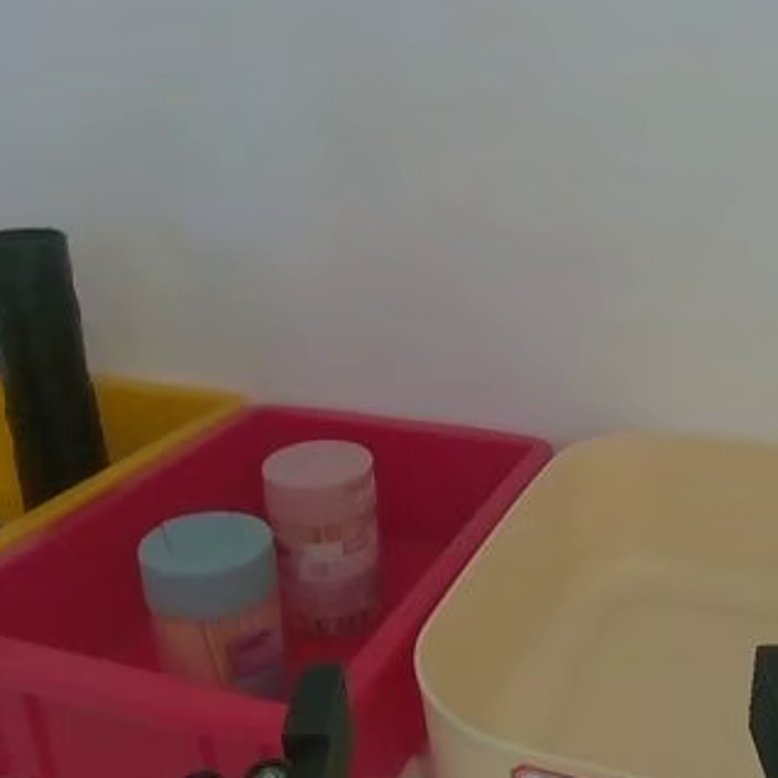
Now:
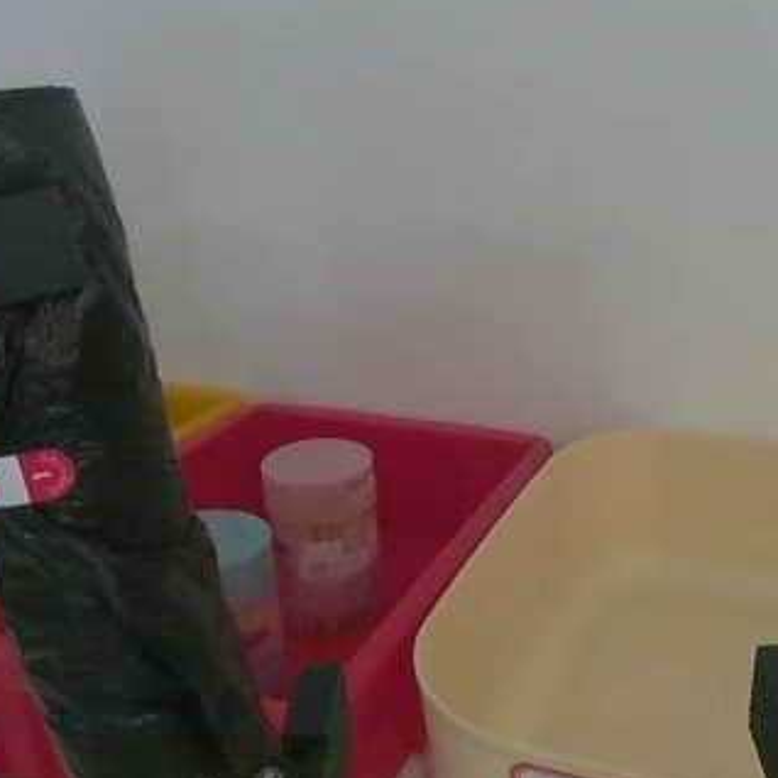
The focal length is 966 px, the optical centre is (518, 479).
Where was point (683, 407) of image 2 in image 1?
[683, 409]
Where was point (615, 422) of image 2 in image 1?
[614, 424]
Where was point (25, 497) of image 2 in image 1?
moved
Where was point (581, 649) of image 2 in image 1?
[580, 651]
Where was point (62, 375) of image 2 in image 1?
moved
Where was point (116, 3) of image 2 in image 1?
[117, 6]
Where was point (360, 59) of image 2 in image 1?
[361, 63]
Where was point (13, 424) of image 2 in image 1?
moved
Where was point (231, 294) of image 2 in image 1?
[231, 297]
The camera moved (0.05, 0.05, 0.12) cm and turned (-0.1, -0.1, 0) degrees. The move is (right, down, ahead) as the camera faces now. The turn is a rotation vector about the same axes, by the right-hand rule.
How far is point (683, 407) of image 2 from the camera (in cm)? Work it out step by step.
Match in image 1: (683, 409)
Lens distortion: small
Without the rotation = (683, 409) rotated by (0.1, 0.1, 0) degrees = (685, 407)
Parallax in x = 685 - 683 = 2 px, too small to triangulate
Depth ≈ 47.7 cm
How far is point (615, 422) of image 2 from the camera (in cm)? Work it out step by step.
Match in image 1: (614, 424)
Lens distortion: small
Without the rotation = (614, 424) rotated by (0.1, 0.1, 0) degrees = (616, 422)
Parallax in x = 616 - 615 = 1 px, too small to triangulate
Depth ≈ 49.1 cm
